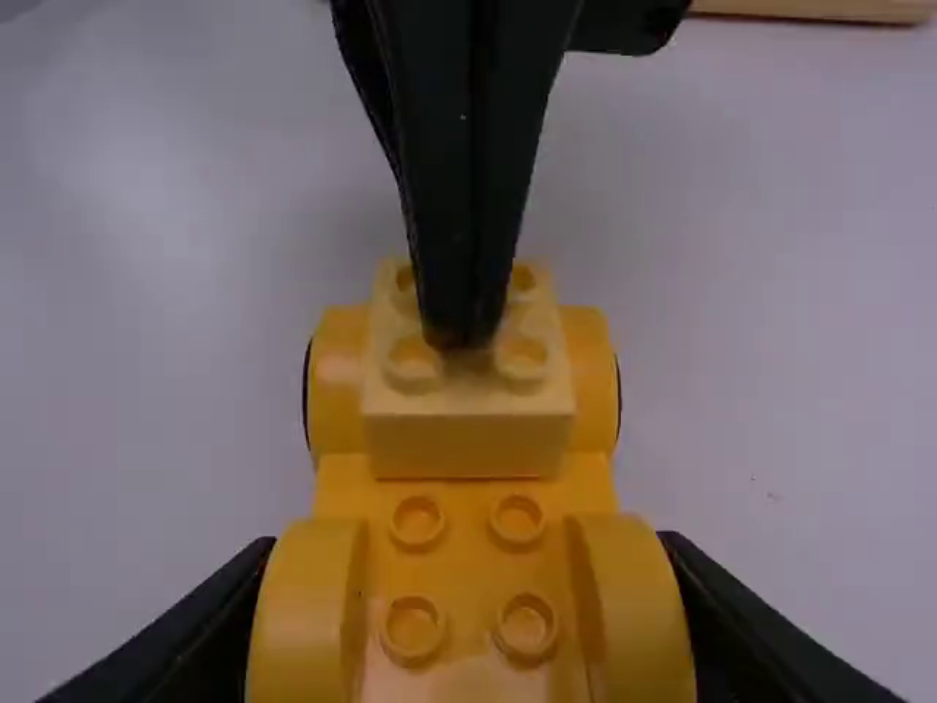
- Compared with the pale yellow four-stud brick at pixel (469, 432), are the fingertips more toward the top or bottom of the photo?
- The fingertips are closer to the bottom edge than the pale yellow four-stud brick at pixel (469, 432).
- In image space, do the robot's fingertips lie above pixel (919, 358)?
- No.
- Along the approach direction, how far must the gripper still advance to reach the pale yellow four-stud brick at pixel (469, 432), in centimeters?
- Still 0.5 centimeters.
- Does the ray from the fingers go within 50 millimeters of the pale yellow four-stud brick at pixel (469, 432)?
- Yes
